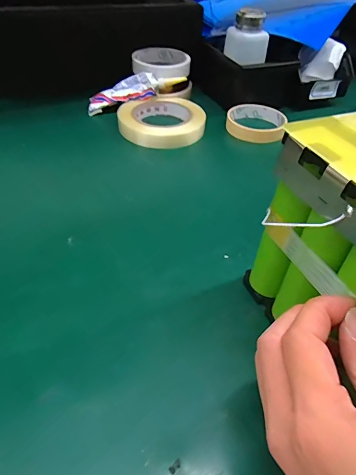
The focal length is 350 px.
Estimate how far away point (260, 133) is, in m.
0.50
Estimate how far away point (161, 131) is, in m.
0.48
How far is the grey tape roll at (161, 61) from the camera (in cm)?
54.5
